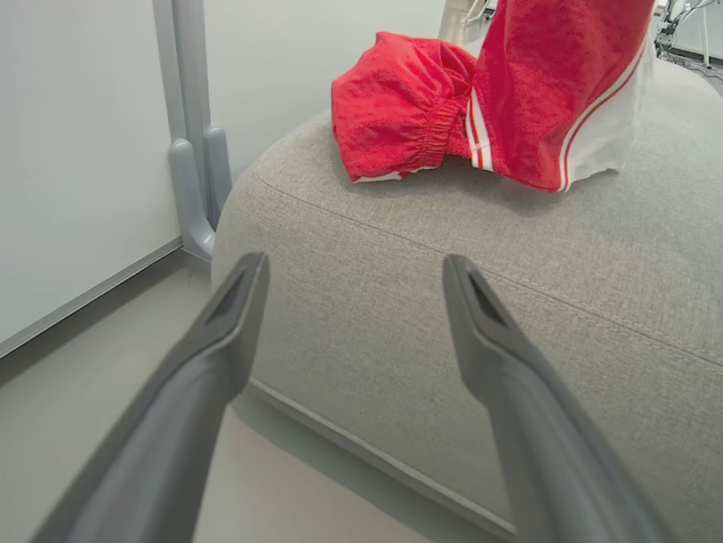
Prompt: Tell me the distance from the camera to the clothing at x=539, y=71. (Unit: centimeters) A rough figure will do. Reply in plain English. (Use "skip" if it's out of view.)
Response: Close to 28 cm.

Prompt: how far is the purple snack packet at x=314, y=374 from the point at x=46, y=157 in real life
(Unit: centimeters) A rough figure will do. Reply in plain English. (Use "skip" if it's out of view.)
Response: skip

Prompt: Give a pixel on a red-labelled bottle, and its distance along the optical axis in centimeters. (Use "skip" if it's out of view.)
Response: skip

